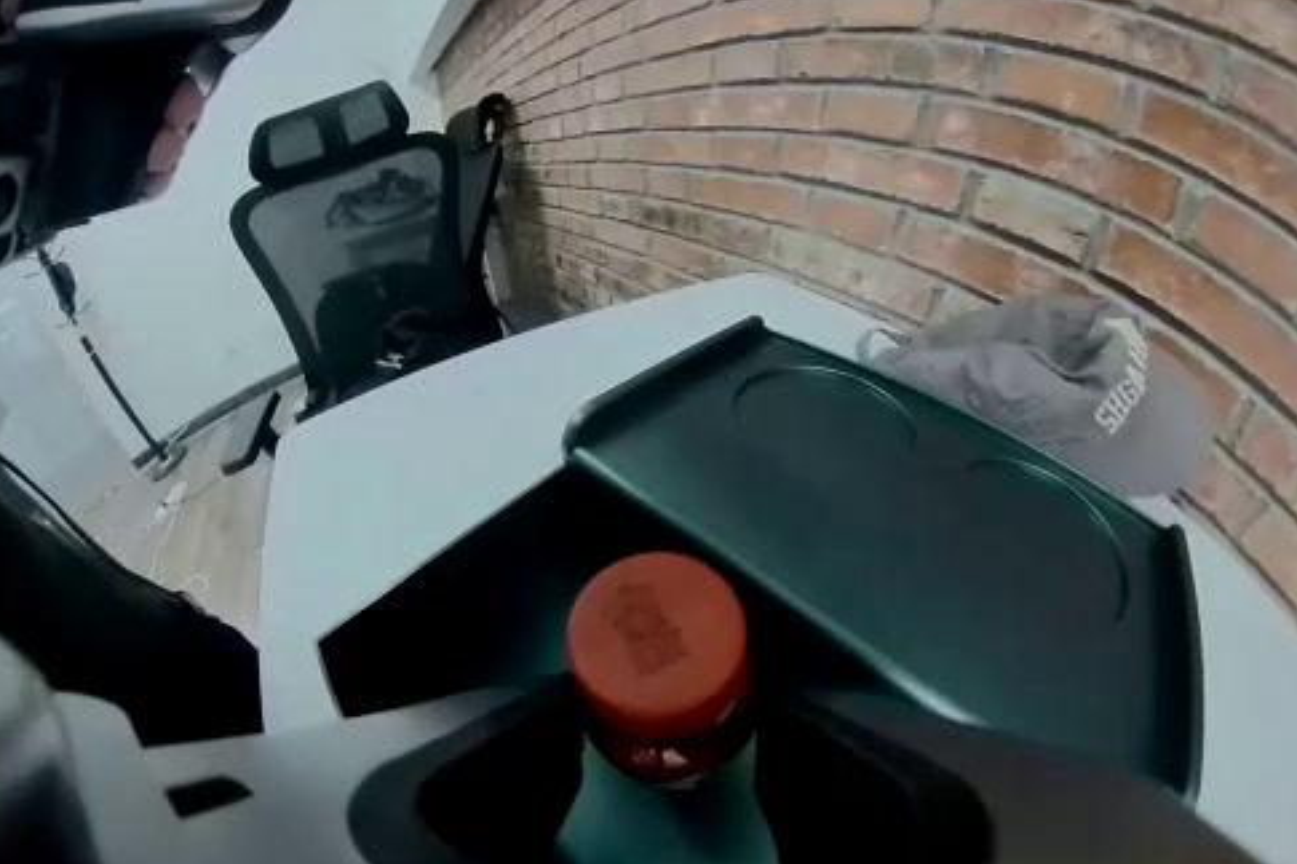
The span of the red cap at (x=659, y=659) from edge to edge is 39 mm.
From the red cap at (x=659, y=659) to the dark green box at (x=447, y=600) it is 108 mm.
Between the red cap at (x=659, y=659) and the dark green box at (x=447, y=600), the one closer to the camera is the red cap.
